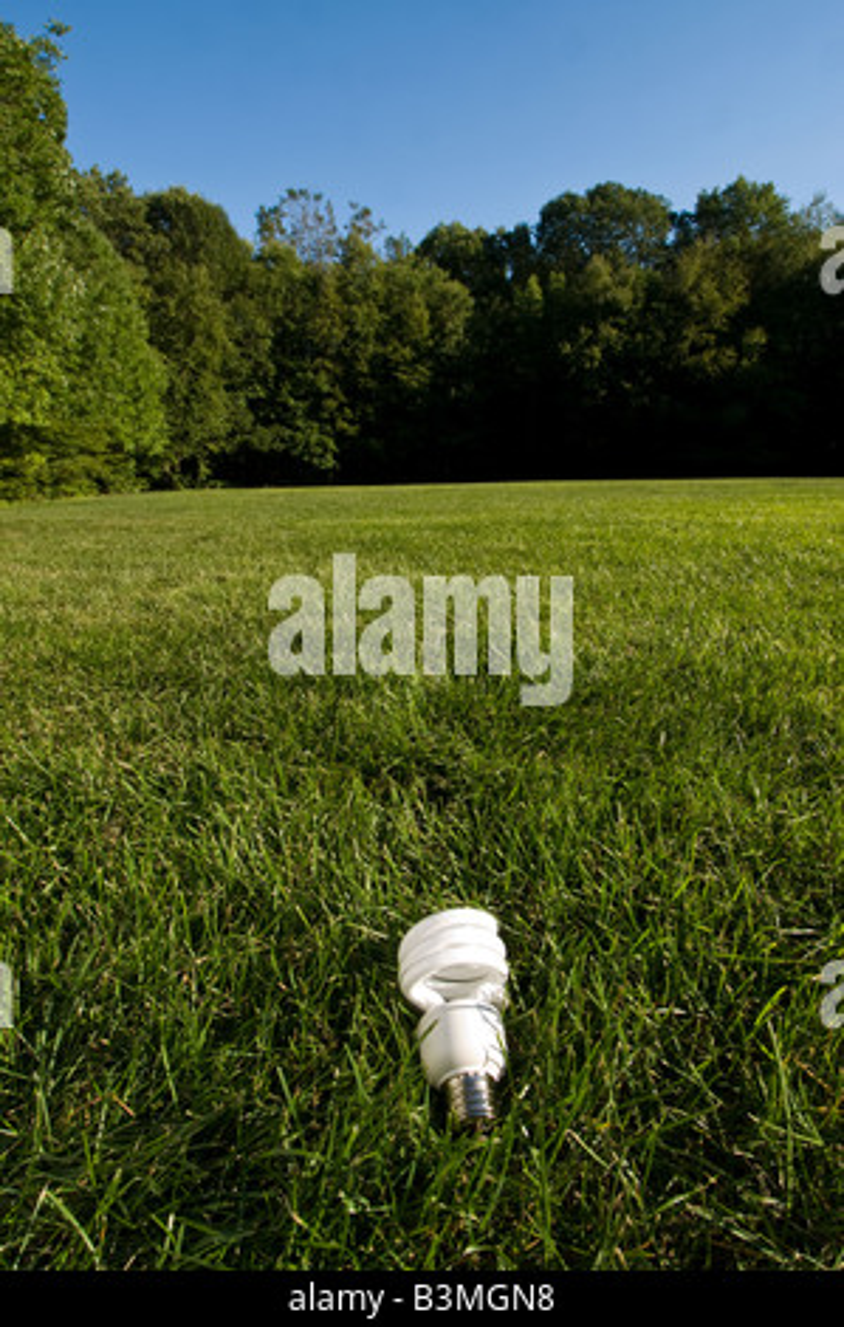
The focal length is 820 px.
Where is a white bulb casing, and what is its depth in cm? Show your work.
Location: (455, 995)
Opposite edges: (447, 910), (467, 1079)
Apparent span = √((467 − 447)² + (1079 − 910)²) = 170 px
True span ≈ 8.5 cm
Distance = focal length × true span / apparent span = 820 × 8.5 / 170 = 41.0 cm
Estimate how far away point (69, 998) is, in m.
0.414
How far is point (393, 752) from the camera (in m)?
0.470
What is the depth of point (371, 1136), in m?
0.399
